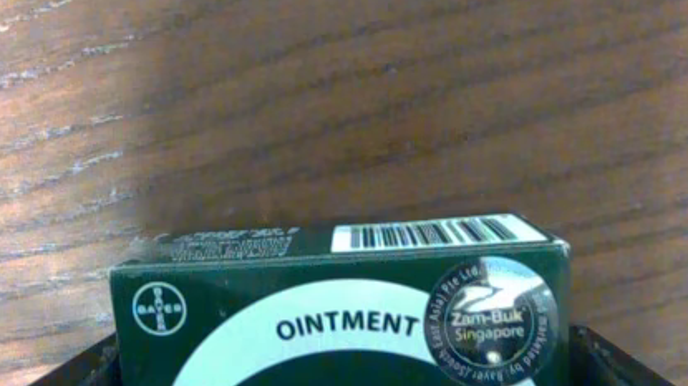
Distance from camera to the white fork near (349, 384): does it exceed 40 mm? no white fork in view
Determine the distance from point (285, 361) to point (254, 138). 40 mm
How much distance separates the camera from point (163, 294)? 72 mm
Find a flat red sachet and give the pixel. not visible
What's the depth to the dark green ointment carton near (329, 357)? 72 mm
